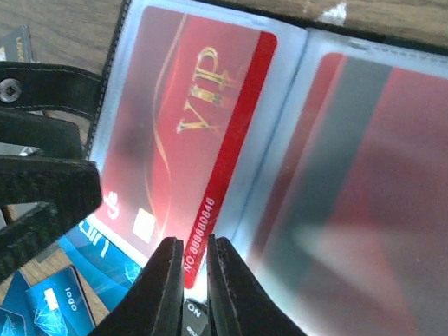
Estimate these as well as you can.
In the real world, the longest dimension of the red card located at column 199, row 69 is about 0.086 meters.
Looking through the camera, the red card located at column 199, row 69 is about 0.109 meters away.
